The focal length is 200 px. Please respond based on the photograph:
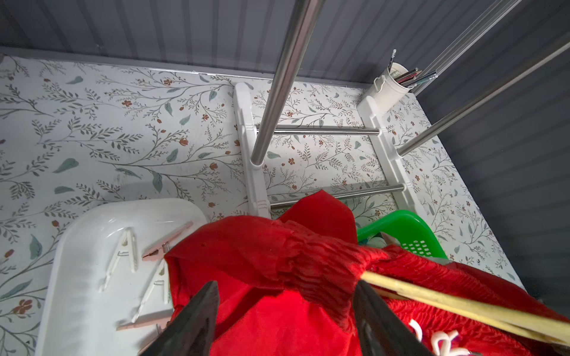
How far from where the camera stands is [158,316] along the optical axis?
0.911 feet

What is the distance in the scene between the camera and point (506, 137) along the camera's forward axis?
577 mm

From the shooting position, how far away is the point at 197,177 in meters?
0.375

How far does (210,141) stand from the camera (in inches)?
16.26

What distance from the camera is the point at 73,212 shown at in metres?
0.295

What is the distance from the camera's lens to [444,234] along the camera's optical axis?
20.67 inches

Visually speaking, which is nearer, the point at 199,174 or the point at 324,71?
the point at 199,174

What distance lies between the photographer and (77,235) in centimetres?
24.8

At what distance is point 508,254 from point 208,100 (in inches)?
36.31

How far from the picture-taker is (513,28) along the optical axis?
0.553 metres

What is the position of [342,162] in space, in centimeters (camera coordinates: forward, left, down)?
(50.9, -14.8, -3.6)

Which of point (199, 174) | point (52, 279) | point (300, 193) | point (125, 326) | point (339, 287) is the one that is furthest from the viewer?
point (300, 193)

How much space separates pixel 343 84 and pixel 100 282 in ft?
2.319

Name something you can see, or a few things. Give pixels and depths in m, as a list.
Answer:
- white tray [61,261]: 0.225 m

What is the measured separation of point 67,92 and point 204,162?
264 millimetres

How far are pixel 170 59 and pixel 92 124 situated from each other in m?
0.224

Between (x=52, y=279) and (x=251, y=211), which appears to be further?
(x=251, y=211)

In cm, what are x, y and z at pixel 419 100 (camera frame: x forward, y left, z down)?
(80.0, -53.9, -28.9)
